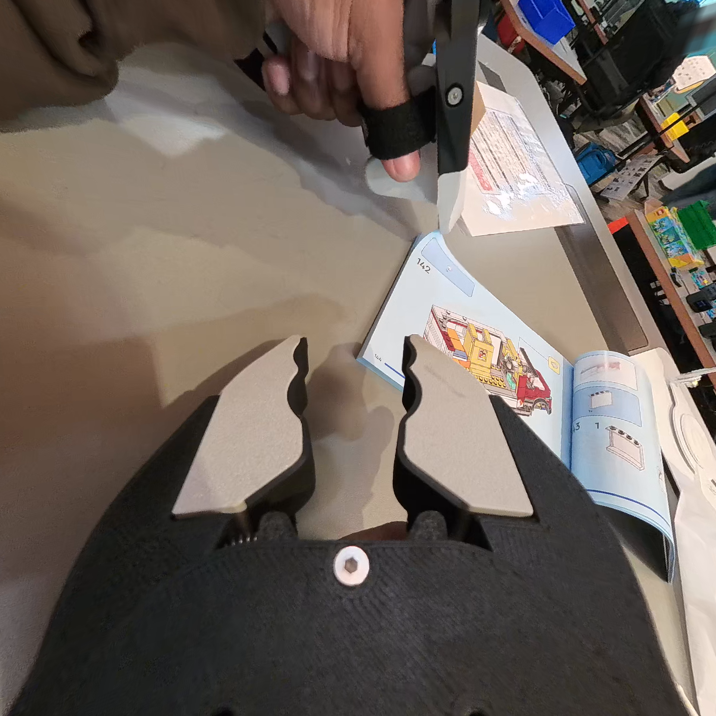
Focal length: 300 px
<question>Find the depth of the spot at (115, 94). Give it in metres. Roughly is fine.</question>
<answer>About 0.15 m</answer>
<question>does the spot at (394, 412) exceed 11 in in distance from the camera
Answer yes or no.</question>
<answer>No</answer>
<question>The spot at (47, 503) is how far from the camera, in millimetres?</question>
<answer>About 97 mm</answer>
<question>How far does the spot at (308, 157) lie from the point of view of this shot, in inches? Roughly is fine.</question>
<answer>About 8 in</answer>
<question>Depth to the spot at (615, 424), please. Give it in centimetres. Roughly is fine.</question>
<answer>About 22 cm</answer>
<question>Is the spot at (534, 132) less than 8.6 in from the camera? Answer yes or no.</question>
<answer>No</answer>
